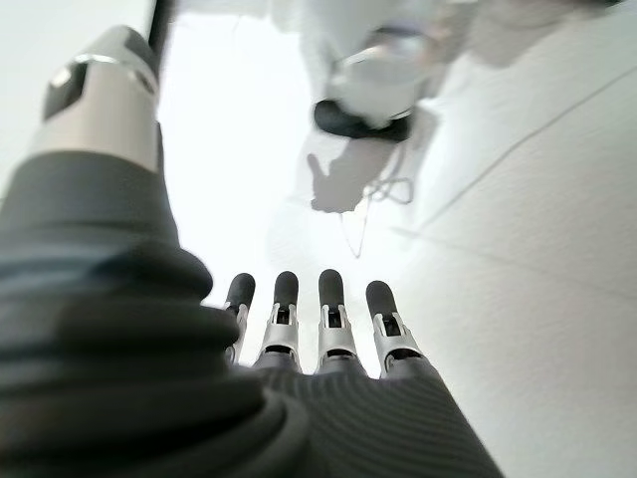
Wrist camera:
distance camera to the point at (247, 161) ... 667 millimeters
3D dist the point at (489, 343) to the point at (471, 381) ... 91 millimeters
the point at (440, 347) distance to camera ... 671 millimeters
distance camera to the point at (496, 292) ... 652 millimeters
